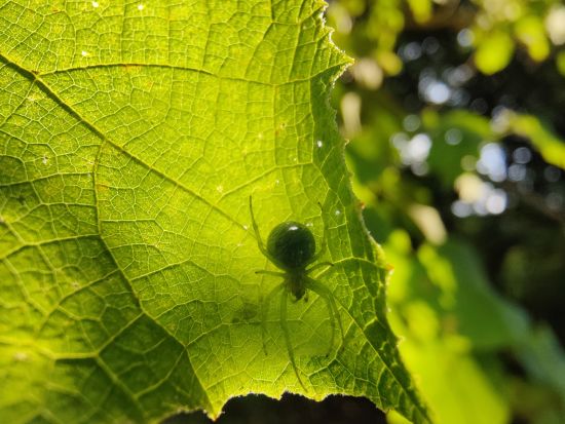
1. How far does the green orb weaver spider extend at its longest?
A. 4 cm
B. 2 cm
B
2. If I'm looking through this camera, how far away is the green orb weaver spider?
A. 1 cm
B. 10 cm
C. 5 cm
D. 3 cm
B
